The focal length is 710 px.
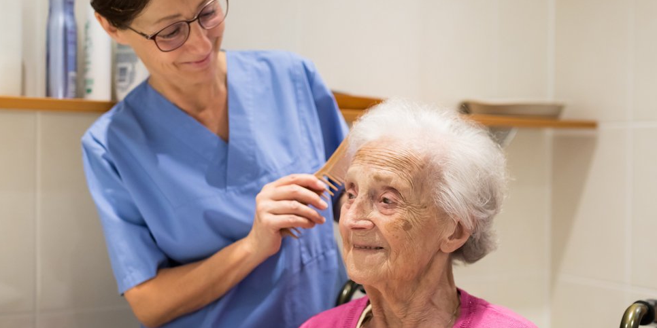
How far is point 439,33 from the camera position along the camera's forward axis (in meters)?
2.32

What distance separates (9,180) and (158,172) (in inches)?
17.4

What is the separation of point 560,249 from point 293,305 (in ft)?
4.14

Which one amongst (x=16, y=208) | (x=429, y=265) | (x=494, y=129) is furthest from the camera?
(x=494, y=129)

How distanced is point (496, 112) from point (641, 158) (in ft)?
1.51

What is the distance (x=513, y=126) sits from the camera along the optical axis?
2.22m

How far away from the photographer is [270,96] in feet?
5.53

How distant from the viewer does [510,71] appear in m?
2.45

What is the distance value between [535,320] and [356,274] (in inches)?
57.4

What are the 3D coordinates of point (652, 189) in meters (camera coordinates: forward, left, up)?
(2.18, -0.98, -0.08)

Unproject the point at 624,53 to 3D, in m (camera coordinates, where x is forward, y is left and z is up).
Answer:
(2.26, -0.93, 0.35)

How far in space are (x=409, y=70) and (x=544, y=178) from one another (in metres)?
0.67

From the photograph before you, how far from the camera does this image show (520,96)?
247 cm

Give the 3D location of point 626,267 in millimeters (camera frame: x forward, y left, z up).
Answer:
(2266, -940, -327)

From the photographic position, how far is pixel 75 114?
5.89 feet

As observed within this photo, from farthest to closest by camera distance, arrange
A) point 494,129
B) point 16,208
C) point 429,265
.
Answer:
point 494,129, point 16,208, point 429,265

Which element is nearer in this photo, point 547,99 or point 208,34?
point 208,34

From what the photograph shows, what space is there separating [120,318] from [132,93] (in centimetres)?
63

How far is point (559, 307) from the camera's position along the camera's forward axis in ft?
8.27

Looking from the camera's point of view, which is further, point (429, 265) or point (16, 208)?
point (16, 208)

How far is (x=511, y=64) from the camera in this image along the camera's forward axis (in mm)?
2446

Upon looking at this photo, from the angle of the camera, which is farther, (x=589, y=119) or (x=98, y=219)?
(x=589, y=119)

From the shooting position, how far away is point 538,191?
2513 millimetres
